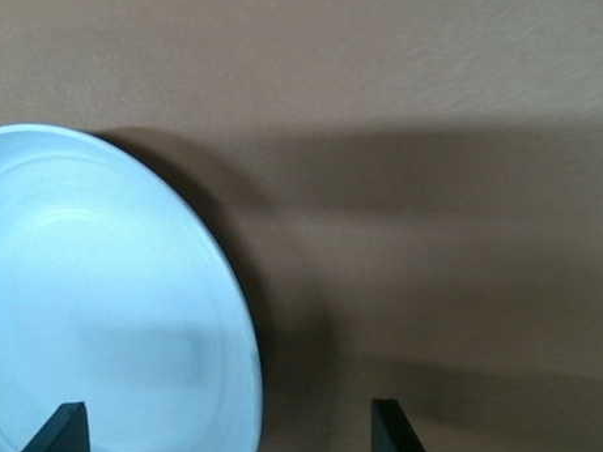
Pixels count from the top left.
Q1. Report the depth value at the blue plate seen at <66, 306>.
A1. 23.6 cm

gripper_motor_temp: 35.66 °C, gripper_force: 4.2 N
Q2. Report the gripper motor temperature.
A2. 35.66 °C

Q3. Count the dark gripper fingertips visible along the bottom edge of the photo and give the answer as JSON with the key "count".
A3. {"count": 2}

Q4. Which one's further back, point <84, 265> or point <280, 160>?
A4. point <84, 265>

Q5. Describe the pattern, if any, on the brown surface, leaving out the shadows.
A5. plain, no printed pattern

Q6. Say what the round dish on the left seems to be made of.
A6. It seems to be made of smooth plastic.

